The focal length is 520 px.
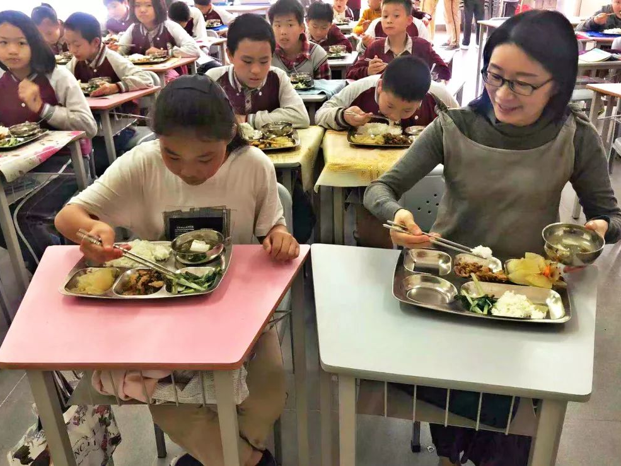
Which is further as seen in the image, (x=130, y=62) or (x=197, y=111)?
(x=130, y=62)

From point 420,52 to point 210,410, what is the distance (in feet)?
9.22

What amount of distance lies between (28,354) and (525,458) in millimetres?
1002

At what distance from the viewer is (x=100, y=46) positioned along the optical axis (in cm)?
319

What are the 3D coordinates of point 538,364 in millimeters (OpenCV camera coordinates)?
(370, 213, 838)

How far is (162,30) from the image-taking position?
4389mm

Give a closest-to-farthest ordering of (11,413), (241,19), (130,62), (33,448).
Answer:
(33,448)
(11,413)
(241,19)
(130,62)

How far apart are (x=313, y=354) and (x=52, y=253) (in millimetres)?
1063

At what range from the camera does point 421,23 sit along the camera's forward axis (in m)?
4.29

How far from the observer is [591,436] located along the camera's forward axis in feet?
5.20

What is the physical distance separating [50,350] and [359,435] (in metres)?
1.01

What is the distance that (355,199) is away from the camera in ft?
6.29

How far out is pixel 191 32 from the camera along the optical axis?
551 cm

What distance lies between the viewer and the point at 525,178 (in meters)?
1.23

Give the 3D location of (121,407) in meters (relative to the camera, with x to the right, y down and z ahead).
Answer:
(-0.62, 0.57, 1.68)

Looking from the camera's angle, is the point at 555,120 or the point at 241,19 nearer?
the point at 555,120

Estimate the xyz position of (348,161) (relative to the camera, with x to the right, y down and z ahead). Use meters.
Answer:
(0.14, -0.26, 1.87)

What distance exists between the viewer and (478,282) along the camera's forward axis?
1022 mm

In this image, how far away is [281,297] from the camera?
3.41 ft

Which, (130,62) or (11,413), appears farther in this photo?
(130,62)

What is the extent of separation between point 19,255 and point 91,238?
1165mm

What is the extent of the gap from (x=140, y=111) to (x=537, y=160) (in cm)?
272

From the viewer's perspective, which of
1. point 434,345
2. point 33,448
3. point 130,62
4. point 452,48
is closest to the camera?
point 434,345
